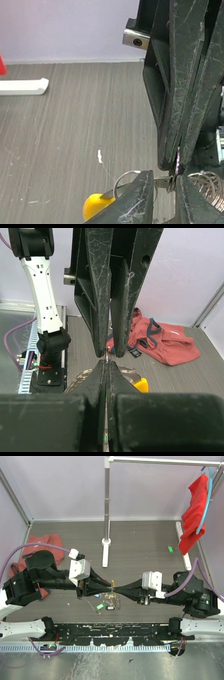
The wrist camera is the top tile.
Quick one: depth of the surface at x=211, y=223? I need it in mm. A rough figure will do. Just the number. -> 80
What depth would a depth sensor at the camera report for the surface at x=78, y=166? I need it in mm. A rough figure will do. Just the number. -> 635
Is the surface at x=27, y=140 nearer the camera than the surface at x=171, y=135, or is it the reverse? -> surface at x=171, y=135
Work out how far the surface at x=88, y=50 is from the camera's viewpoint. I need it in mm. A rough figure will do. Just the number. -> 841
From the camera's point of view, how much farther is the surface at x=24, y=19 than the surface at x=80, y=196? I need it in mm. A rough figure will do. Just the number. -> 222
